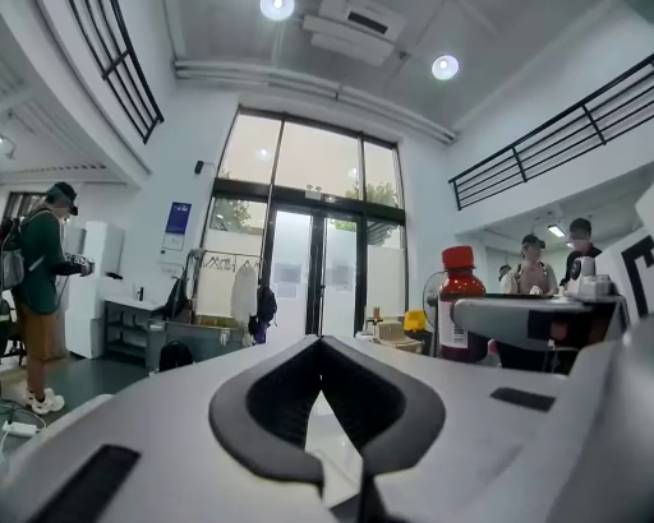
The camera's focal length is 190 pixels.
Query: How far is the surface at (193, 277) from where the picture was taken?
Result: Around 224.1 cm.
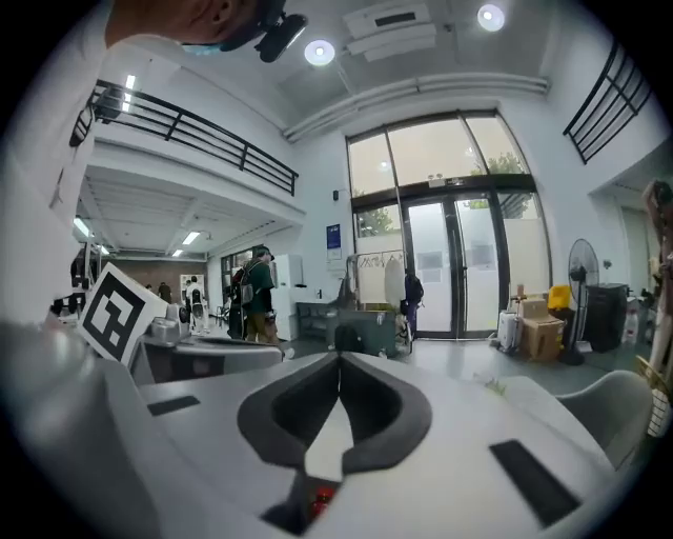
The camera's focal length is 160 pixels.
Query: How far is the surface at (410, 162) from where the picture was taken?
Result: Around 251.9 cm.
